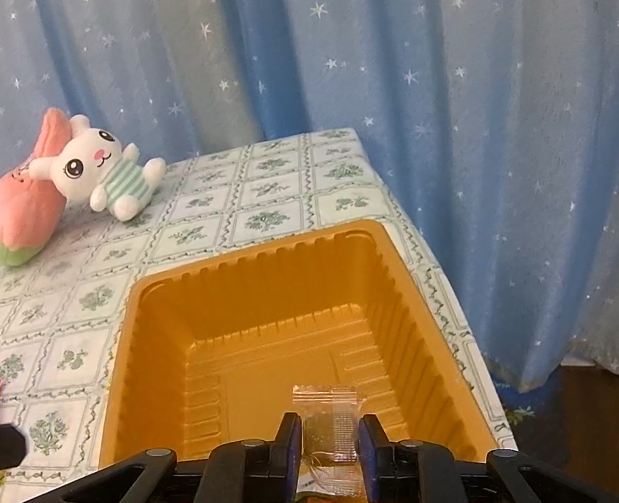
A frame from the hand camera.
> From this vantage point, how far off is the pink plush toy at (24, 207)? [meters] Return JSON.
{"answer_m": 0.514}
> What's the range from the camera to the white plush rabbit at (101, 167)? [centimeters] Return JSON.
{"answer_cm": 55.9}
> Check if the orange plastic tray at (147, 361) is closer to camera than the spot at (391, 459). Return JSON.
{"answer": false}
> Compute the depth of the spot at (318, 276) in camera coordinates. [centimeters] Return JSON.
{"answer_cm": 36.1}
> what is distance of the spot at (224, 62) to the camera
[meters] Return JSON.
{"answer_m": 0.664}
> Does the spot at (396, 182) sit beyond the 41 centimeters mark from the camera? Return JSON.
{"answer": true}
